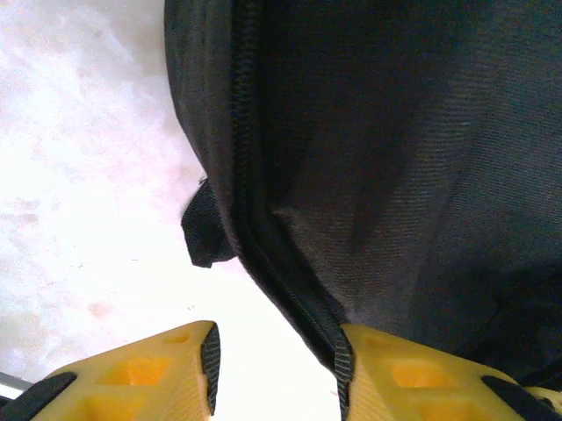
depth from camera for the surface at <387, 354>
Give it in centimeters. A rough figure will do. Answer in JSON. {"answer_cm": 7}
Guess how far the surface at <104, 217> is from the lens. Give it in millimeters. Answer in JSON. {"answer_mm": 177}
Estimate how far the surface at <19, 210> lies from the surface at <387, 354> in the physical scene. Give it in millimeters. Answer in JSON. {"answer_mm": 176}
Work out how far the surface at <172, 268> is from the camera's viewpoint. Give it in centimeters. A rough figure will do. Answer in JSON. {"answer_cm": 20}
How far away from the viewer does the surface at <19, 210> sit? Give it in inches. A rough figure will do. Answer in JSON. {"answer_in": 6}
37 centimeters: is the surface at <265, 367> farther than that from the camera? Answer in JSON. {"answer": false}
